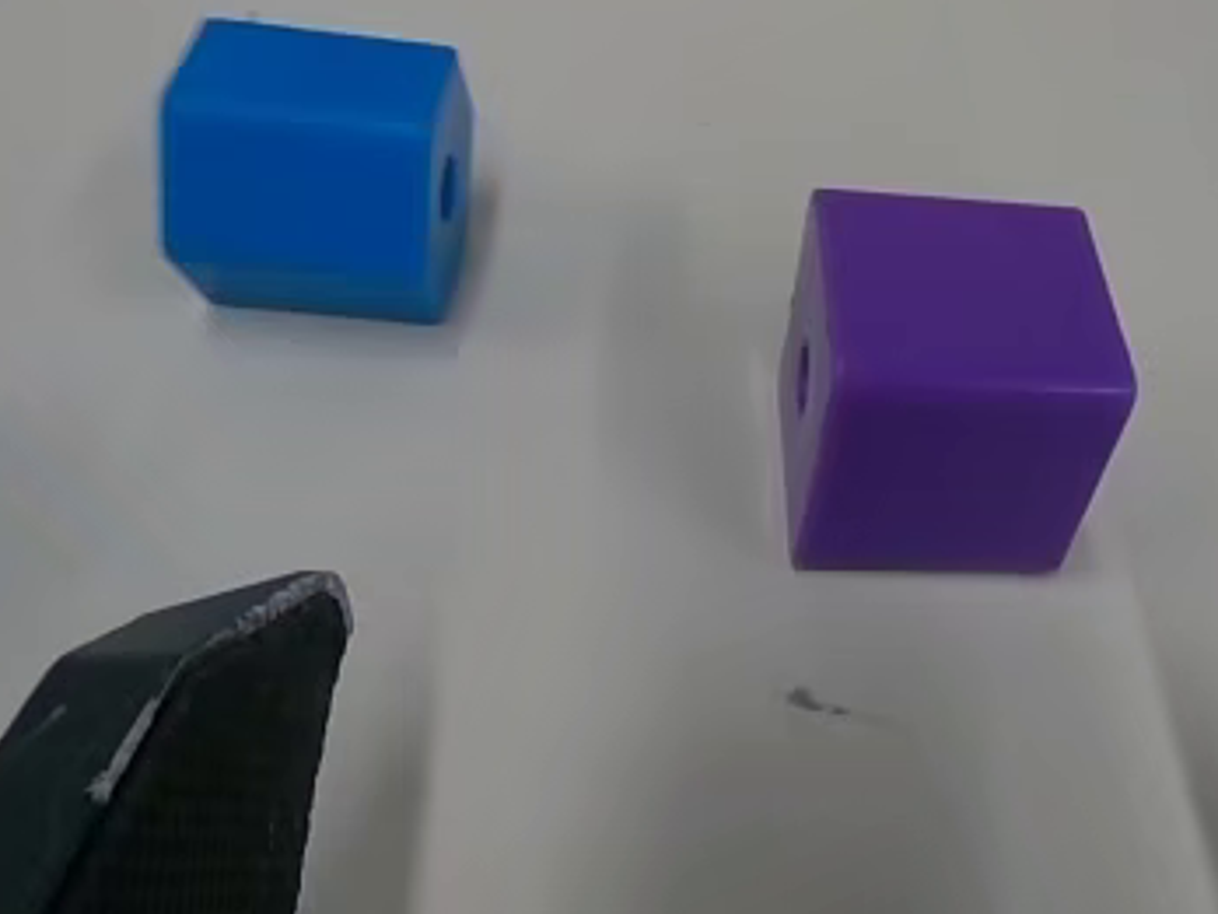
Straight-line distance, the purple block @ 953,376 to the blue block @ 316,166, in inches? 2.9 in
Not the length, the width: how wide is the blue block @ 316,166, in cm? 3.4 cm
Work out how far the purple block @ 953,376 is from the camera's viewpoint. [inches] 5.1 in
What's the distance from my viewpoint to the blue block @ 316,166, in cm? 15.3 cm
